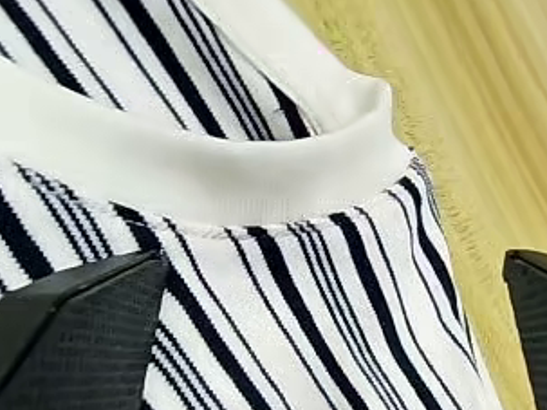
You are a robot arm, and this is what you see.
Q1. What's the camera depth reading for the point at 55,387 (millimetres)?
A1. 68 mm

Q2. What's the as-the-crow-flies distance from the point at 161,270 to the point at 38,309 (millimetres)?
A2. 44 mm

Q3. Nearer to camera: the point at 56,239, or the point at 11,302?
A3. The point at 11,302

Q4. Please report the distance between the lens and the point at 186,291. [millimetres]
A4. 121 mm

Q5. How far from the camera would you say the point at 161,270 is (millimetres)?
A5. 113 mm

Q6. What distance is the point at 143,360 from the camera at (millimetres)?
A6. 105 mm

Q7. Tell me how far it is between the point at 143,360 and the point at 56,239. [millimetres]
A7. 27 mm

